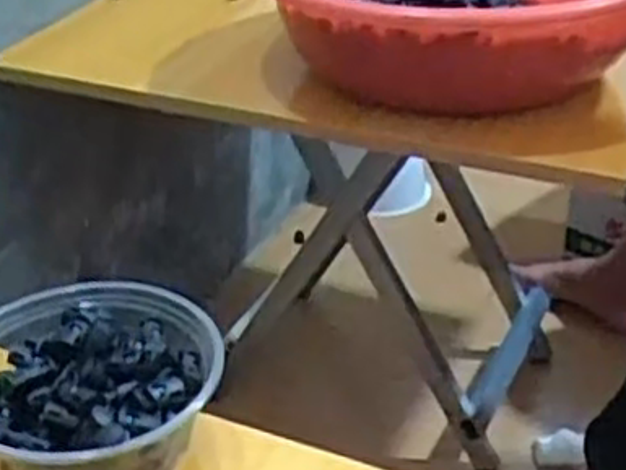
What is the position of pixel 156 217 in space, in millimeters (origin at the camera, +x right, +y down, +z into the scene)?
(-186, -21, 1267)

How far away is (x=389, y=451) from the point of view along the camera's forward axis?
1.24 m

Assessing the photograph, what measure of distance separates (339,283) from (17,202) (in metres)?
0.63

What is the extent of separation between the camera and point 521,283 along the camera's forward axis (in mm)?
1439

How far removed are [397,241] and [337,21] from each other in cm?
89.3

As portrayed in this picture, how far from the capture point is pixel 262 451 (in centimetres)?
54.3

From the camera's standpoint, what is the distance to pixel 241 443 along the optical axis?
0.55m

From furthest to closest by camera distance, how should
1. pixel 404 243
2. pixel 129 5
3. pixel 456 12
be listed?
1. pixel 404 243
2. pixel 129 5
3. pixel 456 12

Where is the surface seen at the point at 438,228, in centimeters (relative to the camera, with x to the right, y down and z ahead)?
(19.2, -1.0, 169.4)

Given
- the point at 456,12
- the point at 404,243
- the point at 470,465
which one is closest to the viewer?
the point at 456,12

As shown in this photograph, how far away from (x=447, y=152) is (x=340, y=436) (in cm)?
48.8

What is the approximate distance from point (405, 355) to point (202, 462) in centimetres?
75.3

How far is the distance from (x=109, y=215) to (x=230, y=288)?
212 mm

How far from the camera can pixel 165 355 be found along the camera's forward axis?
519 millimetres

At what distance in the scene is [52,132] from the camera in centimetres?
114.0

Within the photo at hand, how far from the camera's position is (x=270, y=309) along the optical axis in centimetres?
128.1

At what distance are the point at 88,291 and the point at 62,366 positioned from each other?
2.60 inches

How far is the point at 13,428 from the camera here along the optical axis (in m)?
0.48

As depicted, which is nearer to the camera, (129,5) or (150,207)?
(129,5)

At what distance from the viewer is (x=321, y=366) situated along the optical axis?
1260mm

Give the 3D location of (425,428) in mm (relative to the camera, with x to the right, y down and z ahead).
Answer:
(126, 220, 1233)

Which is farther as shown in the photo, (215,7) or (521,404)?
(521,404)
